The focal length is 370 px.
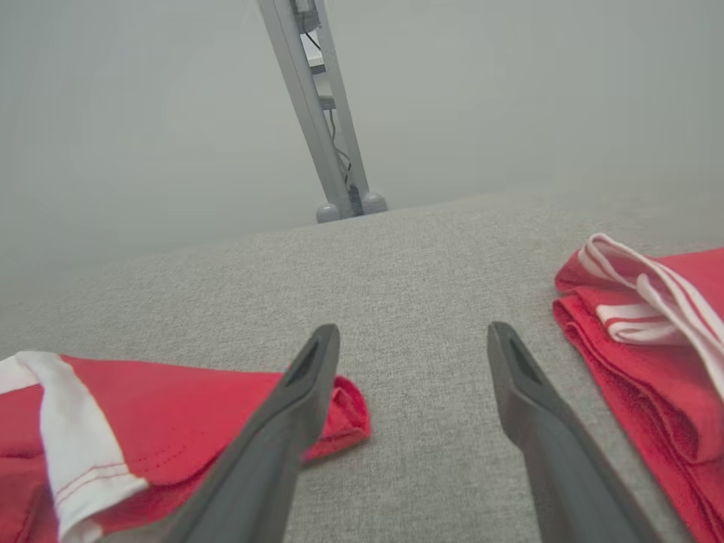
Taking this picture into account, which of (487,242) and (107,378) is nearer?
(107,378)

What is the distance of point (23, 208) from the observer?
0.627 metres

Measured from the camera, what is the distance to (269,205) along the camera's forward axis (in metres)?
0.633

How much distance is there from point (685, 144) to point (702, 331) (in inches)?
24.61

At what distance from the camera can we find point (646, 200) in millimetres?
254

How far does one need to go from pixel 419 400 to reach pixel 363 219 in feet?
0.620

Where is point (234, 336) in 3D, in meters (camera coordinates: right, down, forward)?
(-0.074, 0.038, 0.223)

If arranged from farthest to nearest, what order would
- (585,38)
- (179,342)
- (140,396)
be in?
(585,38), (179,342), (140,396)

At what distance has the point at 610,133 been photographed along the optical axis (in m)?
0.541

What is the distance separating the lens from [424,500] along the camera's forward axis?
0.420 ft

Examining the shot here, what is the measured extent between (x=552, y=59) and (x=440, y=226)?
1.242ft

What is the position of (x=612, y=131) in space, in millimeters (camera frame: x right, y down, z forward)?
(383, -217, 539)

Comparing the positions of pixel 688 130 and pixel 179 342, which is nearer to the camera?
pixel 179 342

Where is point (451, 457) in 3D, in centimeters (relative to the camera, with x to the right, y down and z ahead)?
(3.5, 7.3, 13.8)

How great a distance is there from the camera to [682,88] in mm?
493

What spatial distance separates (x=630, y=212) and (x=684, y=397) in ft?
0.587

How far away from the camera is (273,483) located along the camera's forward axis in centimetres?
6.4

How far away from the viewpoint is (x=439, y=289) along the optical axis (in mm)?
217

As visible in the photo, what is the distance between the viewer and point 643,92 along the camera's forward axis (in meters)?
0.502

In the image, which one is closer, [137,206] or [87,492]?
[87,492]

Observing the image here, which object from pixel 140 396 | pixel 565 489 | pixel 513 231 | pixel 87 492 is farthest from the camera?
pixel 513 231

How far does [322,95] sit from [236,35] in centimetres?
11.9

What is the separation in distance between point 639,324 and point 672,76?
0.557 metres
